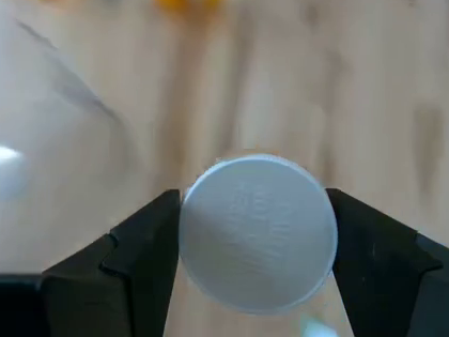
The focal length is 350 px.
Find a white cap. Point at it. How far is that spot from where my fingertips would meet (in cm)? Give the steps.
Where the fingertips would meet: pixel (255, 207), depth ~ 11.0 cm
White cap: pixel (258, 230), depth ~ 9.9 cm
Ahead = object depth - fingertip depth = 9.9 - 11.0 = -1.1 cm
Right of the fingertips ~ 0.0 cm
Down from the fingertips ~ 0.5 cm
Total distance = sqrt(ahead**2 + right**2 + down**2) = sqrt((-1.1)**2 + 0.0**2 + 0.5**2) = 1.2 cm
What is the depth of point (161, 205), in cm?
9.0
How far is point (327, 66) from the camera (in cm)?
38.8
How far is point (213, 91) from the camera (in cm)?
38.4
